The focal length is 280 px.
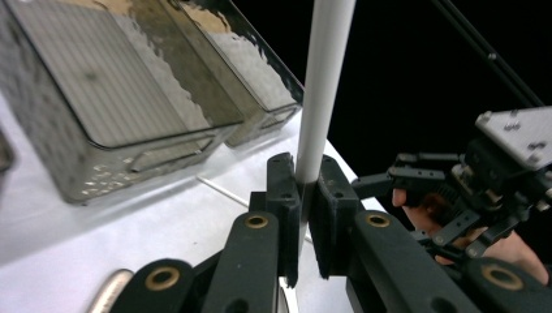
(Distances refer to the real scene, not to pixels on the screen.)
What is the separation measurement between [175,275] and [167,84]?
1.072 ft

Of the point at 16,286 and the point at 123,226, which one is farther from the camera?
the point at 123,226

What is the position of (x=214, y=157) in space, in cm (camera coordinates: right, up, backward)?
(-7.5, 0.0, -34.5)

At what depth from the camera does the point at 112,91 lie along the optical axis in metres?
0.296

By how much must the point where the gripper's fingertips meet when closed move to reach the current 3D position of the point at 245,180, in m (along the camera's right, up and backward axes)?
(-0.048, -0.023, -0.245)

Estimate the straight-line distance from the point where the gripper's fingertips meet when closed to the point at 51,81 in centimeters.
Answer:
17.4

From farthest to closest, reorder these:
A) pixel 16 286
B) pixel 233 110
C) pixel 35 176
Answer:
pixel 233 110, pixel 35 176, pixel 16 286

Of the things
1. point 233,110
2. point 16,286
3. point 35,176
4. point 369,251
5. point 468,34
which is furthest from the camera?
point 468,34

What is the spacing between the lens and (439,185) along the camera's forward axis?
25.3 cm

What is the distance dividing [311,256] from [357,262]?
0.304m

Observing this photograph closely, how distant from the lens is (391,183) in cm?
25.6

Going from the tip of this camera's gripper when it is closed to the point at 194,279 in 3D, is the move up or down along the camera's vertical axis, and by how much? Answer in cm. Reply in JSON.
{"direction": "down", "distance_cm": 1.7}

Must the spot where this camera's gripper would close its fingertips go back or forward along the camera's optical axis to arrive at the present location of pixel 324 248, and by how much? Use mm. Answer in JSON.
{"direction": "back", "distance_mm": 33}

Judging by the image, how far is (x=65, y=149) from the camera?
0.189 meters

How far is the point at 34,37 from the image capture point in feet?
0.895

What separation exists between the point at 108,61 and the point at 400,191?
1.129 ft

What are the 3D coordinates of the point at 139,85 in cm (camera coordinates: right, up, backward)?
(-15.9, 8.3, -32.9)

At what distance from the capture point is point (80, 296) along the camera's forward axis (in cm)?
18.6

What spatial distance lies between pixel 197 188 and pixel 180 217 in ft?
0.134

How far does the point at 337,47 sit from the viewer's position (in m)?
0.063

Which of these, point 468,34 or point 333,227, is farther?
point 468,34

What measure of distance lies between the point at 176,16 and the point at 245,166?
203 mm

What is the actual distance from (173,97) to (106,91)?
72 mm

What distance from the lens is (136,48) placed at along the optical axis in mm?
358

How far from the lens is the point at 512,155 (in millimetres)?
210

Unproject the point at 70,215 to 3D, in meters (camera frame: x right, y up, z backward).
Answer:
(-0.153, -0.044, -0.209)
